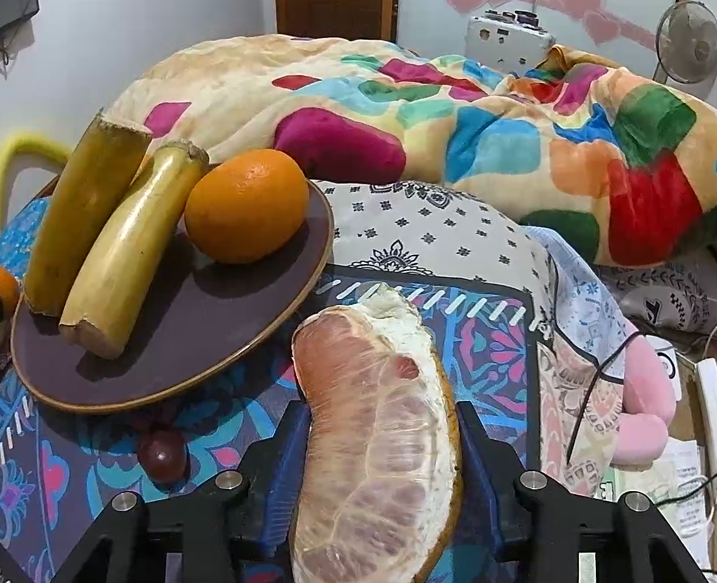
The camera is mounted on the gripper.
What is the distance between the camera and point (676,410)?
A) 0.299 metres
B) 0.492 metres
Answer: A
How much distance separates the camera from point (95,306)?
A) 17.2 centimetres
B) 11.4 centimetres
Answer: B
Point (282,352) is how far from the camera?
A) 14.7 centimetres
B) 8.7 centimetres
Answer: A
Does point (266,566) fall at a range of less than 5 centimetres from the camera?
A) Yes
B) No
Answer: B
